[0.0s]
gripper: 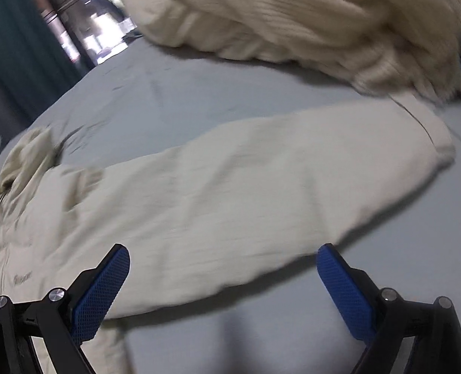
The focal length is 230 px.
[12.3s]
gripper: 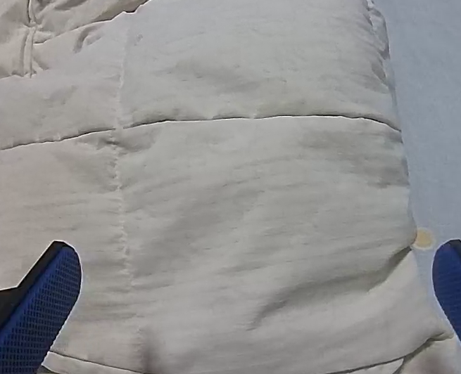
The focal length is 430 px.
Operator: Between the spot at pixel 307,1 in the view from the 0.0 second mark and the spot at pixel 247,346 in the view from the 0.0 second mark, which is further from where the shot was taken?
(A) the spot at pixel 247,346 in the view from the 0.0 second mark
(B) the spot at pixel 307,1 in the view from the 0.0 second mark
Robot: (B)
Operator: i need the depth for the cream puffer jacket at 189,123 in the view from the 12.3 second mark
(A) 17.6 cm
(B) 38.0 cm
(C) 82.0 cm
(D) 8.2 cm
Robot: (A)
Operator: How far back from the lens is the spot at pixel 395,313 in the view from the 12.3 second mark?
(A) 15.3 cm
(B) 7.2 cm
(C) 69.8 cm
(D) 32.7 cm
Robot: (A)
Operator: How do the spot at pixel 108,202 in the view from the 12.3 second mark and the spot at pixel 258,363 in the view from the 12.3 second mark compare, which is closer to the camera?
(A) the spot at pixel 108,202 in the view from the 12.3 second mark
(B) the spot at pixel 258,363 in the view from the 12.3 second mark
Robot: (B)
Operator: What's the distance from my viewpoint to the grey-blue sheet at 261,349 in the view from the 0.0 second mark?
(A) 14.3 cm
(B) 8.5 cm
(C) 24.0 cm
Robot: (A)
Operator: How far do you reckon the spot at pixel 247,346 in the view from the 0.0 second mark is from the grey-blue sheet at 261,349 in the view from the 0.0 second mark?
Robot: 1.2 cm
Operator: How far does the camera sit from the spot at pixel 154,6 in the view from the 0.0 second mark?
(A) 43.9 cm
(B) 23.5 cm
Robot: (A)
